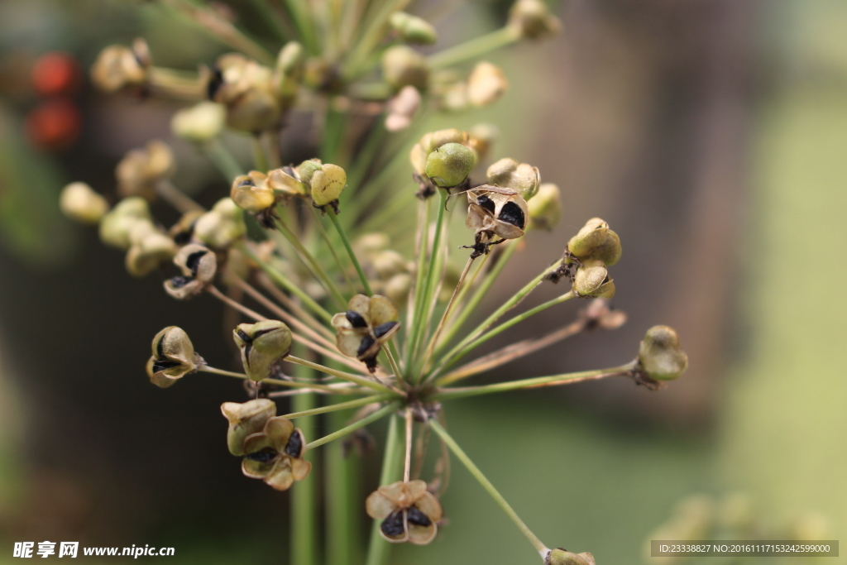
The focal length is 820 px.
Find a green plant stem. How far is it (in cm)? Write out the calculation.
Location: (532, 382)
Opposite edges: (430, 397), (634, 366)
Apparent size = √((634 − 430)² + (397 − 366)²) = 206 px
True size ≈ 1.9 cm
Distance from the camera = focal length × true size ÷ apparent size = 820 × 1.9 ÷ 206 = 7.6 cm
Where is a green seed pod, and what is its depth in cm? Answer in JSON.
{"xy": [171, 357], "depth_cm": 6.8}
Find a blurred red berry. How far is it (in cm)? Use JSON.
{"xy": [54, 125], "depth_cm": 13.5}
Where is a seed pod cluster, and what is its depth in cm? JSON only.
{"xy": [266, 443], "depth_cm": 6.5}
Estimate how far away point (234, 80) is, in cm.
8.6
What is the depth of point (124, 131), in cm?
15.7
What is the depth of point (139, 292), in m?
0.162
